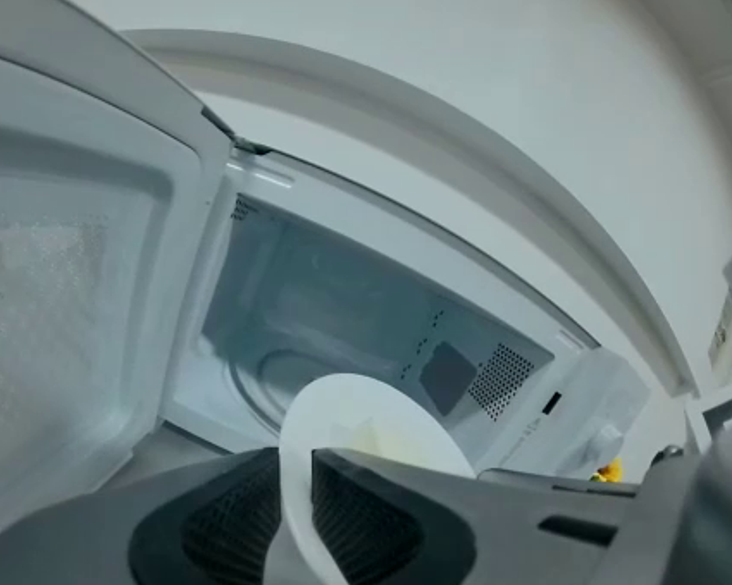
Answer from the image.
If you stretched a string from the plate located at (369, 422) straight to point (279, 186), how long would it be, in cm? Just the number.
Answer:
15.5
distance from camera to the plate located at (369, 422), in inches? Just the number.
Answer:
5.7
